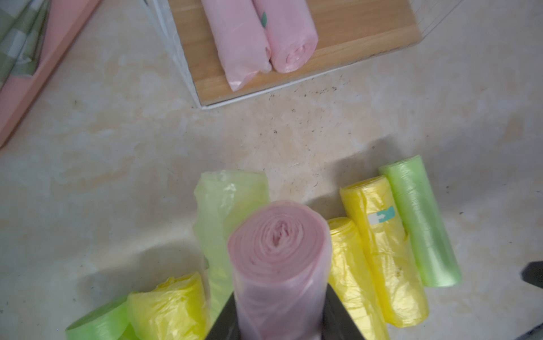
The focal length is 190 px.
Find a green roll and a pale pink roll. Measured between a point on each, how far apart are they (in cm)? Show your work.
Green roll: at (406, 175), depth: about 19.1 cm
Pale pink roll: at (242, 44), depth: about 16.7 cm
Difference across the image: about 19.2 cm
Depth difference = 19.1 - 16.7 = 2.4 cm
Straight-line distance = sqrt(difference across the image^2 + depth difference^2) = sqrt(19.2^2 + 2.4^2) = 19.3 cm
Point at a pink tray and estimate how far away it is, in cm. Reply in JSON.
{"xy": [70, 13], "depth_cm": 19.6}
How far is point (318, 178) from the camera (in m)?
0.22
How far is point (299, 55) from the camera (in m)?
0.19
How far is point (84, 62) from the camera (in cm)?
19.8
